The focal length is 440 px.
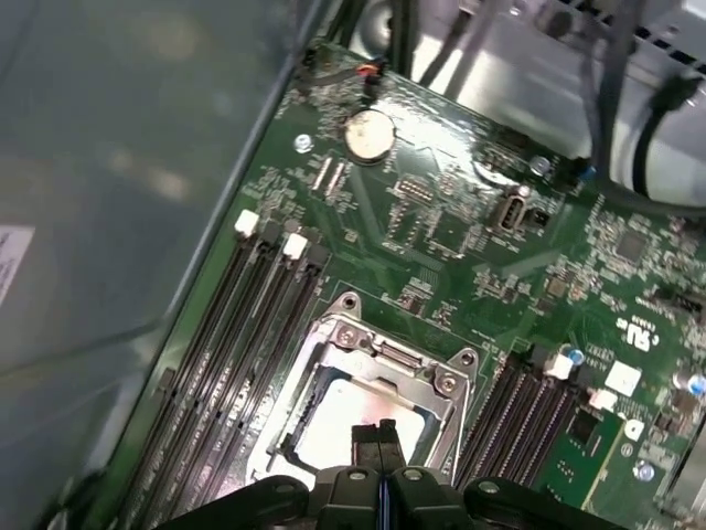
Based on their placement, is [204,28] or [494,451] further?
[494,451]

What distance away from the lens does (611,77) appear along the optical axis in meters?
0.129

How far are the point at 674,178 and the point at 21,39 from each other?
24.1cm

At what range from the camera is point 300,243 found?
16.7 centimetres

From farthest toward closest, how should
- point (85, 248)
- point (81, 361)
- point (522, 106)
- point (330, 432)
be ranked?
1. point (522, 106)
2. point (330, 432)
3. point (81, 361)
4. point (85, 248)

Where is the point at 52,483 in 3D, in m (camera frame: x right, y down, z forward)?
(-0.103, 0.074, 0.149)

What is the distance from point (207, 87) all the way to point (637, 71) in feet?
0.632

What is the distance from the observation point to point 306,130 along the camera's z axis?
18.4 centimetres

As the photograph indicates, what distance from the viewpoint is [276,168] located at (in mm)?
184

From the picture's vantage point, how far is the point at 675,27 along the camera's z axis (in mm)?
169

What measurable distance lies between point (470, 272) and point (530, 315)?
1.26 inches

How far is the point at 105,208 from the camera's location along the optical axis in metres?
0.101

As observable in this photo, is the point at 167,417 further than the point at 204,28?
Yes

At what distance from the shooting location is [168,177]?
0.124 meters

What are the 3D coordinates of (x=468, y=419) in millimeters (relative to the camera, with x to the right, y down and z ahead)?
(50, 64, 186)

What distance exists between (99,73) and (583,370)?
7.11 inches

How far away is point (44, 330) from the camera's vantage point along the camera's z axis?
10.0cm

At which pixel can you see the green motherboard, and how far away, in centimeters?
(442,220), 18.6 centimeters
